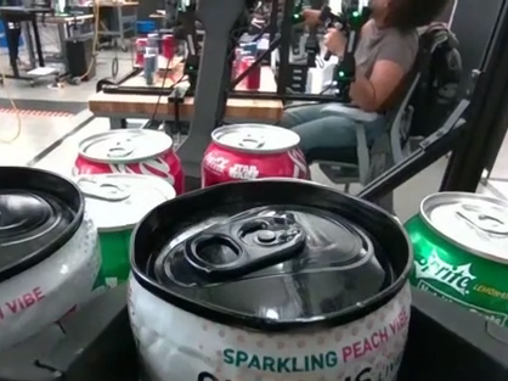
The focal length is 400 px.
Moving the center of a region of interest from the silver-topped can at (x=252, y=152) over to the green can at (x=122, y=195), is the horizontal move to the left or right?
Left
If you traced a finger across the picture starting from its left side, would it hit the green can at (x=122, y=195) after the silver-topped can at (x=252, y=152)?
No
